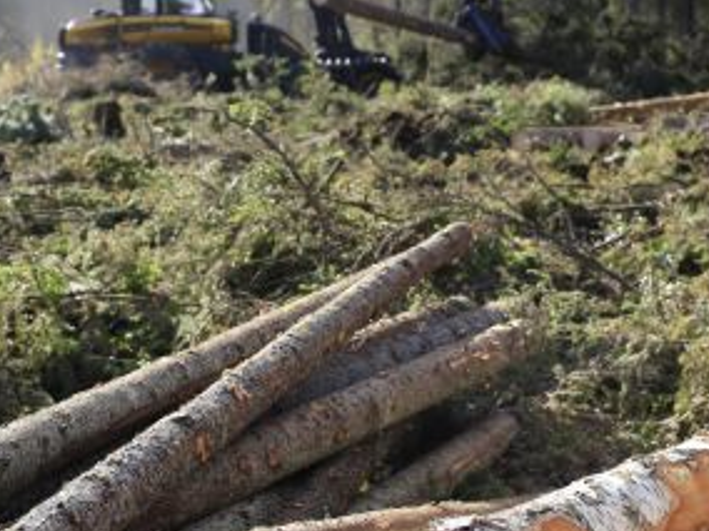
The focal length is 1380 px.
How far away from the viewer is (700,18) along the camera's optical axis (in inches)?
1577

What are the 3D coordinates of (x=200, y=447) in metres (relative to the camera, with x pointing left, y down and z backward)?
(0.49, 0.58, -4.42)

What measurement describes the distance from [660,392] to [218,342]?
2.23 meters

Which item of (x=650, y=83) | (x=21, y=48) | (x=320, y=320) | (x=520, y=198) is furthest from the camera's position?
(x=21, y=48)

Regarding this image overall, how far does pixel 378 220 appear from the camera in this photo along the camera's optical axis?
830 centimetres

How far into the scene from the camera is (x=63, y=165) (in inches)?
453

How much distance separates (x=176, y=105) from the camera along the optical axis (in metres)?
14.5

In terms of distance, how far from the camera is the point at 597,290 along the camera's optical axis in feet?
26.7

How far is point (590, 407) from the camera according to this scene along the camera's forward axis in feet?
20.9

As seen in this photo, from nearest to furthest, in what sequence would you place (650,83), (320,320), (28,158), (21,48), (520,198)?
(320,320) < (520,198) < (28,158) < (650,83) < (21,48)

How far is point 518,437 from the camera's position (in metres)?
5.97

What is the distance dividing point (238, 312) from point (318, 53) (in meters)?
13.8

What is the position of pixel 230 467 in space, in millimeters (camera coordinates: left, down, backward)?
(409, 668, -4614)

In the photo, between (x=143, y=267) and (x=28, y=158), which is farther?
(x=28, y=158)

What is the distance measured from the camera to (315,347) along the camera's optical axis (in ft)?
17.4

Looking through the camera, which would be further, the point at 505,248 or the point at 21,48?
the point at 21,48

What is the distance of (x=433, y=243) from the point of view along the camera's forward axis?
6963 mm

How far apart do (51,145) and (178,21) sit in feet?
26.6

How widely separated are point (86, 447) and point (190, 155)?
7223 millimetres

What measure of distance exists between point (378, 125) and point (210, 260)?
5.19 metres

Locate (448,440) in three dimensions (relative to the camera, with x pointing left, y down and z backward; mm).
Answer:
(-388, 723, -5751)

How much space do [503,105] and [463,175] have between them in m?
4.16
